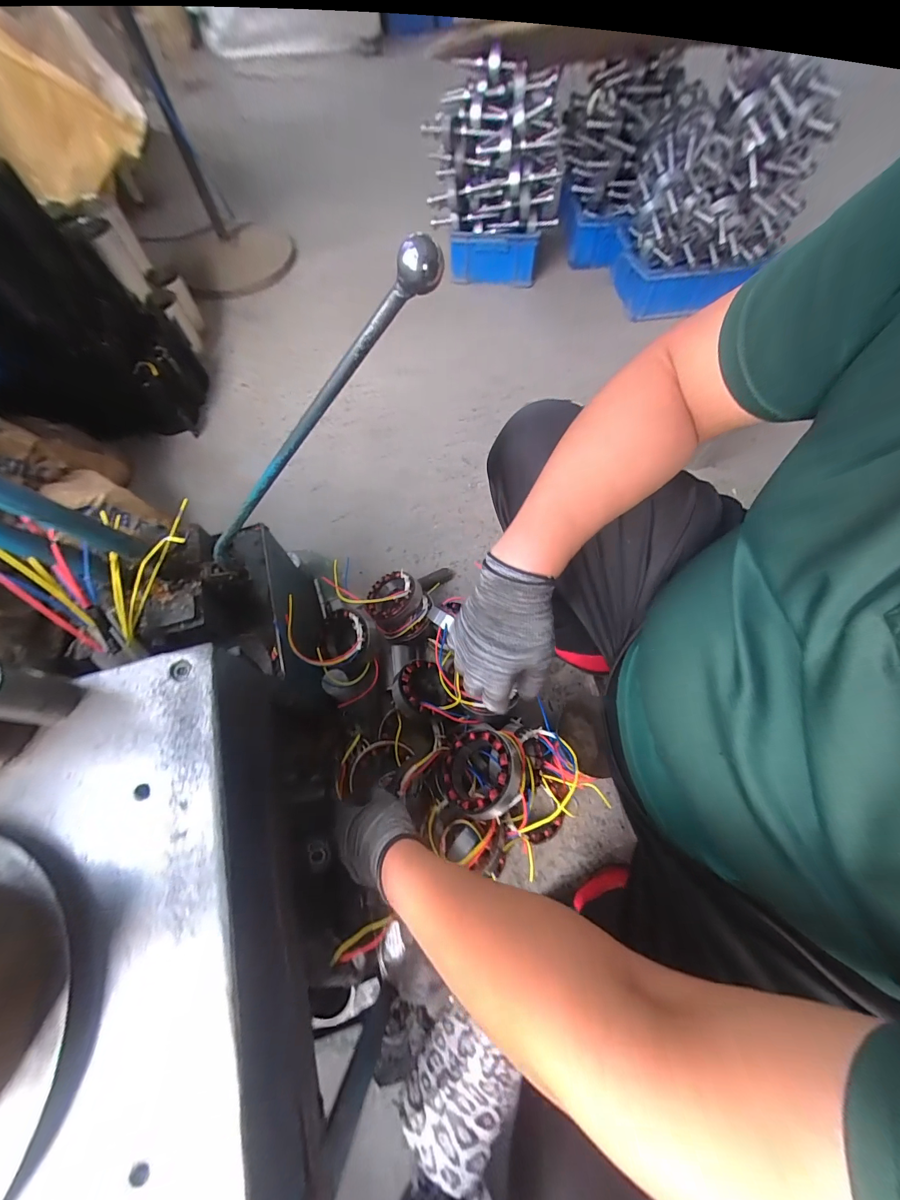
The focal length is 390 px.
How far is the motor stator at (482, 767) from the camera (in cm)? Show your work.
Opposite edges: (482, 726), (483, 819)
Real size: about 13.7 cm
Apparent size = sqrt((483 - 482)^2 + (819 - 726)^2) = 93 px
Distance from the camera = focal length * real size / apparent size = 390 * 13.7 / 93 = 57.5 cm
